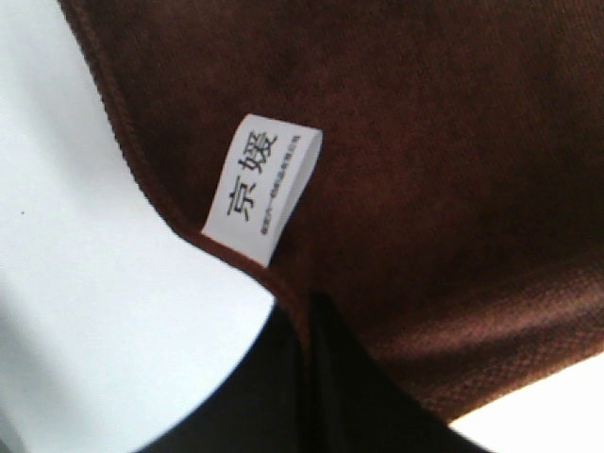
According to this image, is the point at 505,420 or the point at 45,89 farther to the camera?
the point at 505,420

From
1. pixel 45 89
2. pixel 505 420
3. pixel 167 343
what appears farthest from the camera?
pixel 505 420

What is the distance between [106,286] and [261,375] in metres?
0.117

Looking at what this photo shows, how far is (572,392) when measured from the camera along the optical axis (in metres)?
0.216

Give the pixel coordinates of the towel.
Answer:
(453, 189)

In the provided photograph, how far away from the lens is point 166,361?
193 mm

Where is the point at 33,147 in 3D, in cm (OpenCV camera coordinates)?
(-8.7, -1.9, 15.3)

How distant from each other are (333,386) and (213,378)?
13.6 cm

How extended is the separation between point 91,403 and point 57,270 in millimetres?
66

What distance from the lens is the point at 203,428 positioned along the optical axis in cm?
6.4

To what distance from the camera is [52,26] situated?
5.47 inches

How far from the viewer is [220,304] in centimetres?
18.3

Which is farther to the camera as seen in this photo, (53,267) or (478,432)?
(478,432)

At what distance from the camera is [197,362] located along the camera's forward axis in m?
0.194

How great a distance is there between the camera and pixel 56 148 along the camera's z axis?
0.154m

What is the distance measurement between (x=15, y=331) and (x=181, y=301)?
0.065 meters

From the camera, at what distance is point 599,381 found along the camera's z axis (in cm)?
21.4

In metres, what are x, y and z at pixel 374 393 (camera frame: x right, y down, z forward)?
(0.012, 0.030, 0.075)
